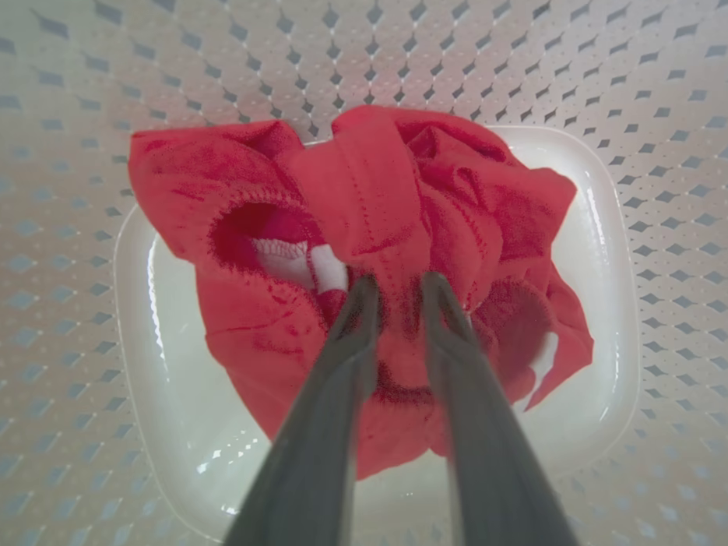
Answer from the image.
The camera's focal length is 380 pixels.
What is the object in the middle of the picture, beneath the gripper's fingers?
It is a crumpled piece of red fabric with stitched seams, probably a garment.
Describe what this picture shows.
A view down into a pale container with perforated walls and a smooth white bottom, where a crumpled red cloth with some white parts lies below two dark gripper fingers.
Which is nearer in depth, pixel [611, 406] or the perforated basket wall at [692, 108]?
The perforated basket wall at [692, 108].
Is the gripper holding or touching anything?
Possibly the red fabric, but contact isn't clear.
